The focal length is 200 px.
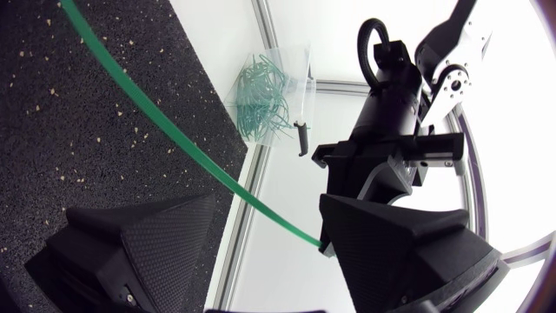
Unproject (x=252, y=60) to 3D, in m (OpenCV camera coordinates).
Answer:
(-0.047, -0.236, 0.504)

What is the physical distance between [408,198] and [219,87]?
23.79 inches

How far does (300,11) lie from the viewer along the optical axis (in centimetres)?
51.7

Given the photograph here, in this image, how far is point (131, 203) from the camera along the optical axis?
194mm

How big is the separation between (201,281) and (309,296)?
0.287m

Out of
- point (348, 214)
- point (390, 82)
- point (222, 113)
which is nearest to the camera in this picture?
point (348, 214)

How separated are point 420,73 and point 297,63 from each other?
0.306m

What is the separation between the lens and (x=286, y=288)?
434 millimetres

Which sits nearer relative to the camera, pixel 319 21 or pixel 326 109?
pixel 319 21

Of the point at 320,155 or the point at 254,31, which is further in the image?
the point at 254,31

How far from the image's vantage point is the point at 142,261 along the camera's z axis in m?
0.045

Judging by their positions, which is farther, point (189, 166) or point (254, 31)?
point (254, 31)

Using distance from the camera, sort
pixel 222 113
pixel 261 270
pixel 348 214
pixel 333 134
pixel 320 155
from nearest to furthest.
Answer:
pixel 348 214 → pixel 320 155 → pixel 222 113 → pixel 261 270 → pixel 333 134

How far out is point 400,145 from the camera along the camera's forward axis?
11.4 cm

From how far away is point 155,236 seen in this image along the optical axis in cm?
5.4

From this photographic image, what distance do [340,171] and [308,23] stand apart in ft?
1.941

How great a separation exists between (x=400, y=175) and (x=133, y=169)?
0.888ft

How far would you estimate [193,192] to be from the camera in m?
0.321

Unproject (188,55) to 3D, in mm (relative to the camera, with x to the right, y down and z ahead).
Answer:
(-128, -145, 270)

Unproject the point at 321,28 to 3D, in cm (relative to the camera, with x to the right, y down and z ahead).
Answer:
(16.9, -39.0, 55.2)

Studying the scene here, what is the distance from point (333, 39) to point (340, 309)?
82.6 cm

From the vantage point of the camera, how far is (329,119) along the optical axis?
69.1cm

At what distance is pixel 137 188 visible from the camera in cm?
20.5
